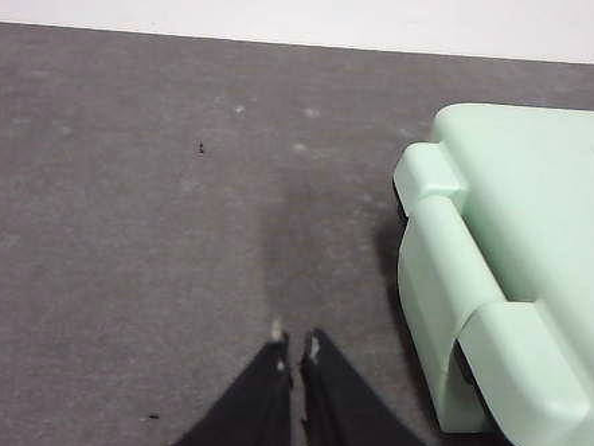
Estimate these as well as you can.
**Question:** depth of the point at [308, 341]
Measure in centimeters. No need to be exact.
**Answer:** Roughly 30 centimeters.

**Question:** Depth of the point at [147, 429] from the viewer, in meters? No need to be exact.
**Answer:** It's 0.25 meters away.

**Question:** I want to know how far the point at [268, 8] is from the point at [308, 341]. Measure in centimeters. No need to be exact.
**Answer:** About 48 centimeters.

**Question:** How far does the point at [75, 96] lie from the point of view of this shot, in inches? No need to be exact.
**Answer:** 20 inches, roughly.

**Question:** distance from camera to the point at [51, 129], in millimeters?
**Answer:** 459 millimeters or so.

